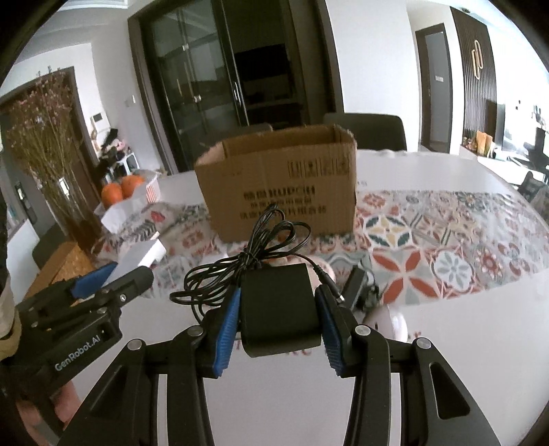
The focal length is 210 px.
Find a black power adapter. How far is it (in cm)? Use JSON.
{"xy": [279, 318], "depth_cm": 10.0}
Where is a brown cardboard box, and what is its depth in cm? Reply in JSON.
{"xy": [304, 169], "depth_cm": 27.0}
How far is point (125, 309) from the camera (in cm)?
28.2
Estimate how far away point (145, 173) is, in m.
1.521
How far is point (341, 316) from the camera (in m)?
0.086
